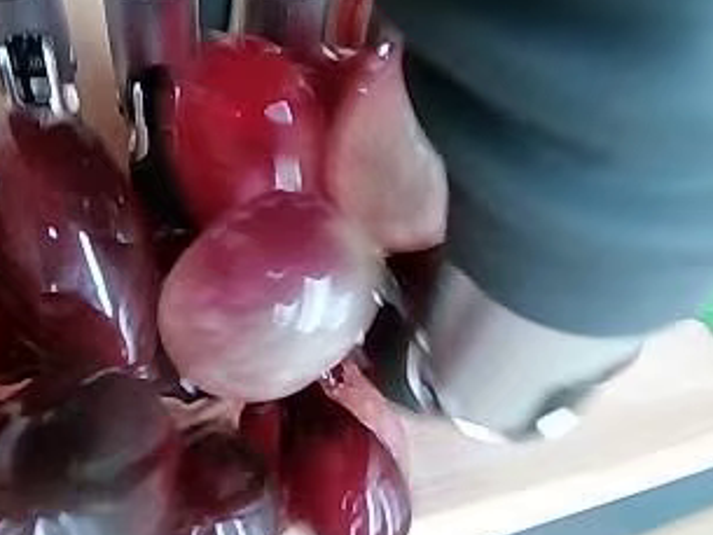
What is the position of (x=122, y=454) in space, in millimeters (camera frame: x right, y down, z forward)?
(-29, 23, 85)

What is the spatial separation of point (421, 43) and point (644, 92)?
1.8cm

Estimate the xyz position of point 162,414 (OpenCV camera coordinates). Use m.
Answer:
(-0.025, 0.019, 0.092)

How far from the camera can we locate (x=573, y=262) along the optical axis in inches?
2.90

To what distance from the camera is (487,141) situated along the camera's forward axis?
67mm

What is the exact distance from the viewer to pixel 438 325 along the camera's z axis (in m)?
0.094

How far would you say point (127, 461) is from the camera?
0.277 feet

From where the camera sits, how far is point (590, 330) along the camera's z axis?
3.28 inches

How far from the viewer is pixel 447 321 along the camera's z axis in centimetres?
9.2

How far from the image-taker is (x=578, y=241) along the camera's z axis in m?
0.071

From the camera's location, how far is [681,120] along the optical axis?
0.192ft

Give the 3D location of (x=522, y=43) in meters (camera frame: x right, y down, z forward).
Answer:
(0.012, -0.016, 0.058)

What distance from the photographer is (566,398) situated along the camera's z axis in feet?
0.319
